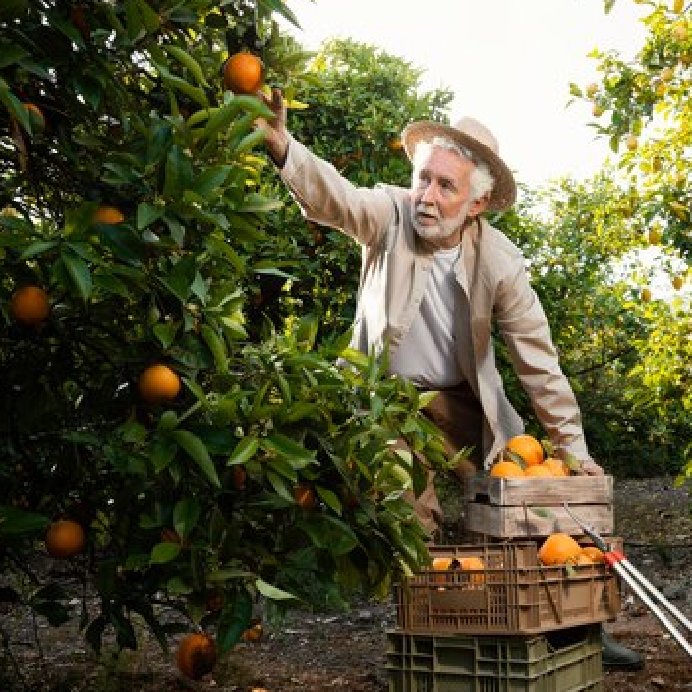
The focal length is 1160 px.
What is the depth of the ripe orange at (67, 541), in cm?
245.7
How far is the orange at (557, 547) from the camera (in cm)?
355.7
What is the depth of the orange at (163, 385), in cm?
230.7
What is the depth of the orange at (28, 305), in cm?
226.9
